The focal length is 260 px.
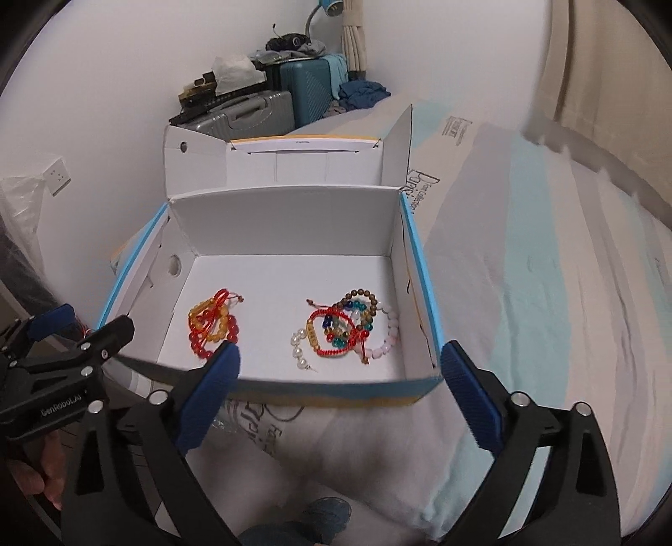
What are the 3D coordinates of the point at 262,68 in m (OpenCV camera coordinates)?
(-0.313, -0.802, 0.741)

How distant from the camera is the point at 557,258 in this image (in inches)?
16.01

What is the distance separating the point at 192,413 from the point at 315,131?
92.1cm

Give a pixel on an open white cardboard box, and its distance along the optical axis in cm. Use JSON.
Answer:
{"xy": [285, 222], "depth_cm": 34.8}

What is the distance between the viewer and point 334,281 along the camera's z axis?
0.364 meters

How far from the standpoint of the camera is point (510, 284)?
14.20 inches

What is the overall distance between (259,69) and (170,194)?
0.794m

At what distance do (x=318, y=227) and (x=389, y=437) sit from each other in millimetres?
281

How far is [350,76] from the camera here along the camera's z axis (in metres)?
1.011

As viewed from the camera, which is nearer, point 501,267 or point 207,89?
point 501,267

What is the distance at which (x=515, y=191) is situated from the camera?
0.575 m

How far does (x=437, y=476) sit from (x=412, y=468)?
0.101 feet

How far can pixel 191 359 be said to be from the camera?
282 millimetres

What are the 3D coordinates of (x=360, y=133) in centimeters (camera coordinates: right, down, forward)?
(6.0, -47.5, 78.5)

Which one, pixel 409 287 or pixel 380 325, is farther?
pixel 380 325

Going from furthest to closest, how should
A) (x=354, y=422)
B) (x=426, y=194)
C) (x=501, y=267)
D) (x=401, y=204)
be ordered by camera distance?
(x=426, y=194) > (x=501, y=267) > (x=401, y=204) > (x=354, y=422)

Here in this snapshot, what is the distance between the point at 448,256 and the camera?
1.307ft

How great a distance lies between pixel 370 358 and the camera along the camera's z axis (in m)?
0.292
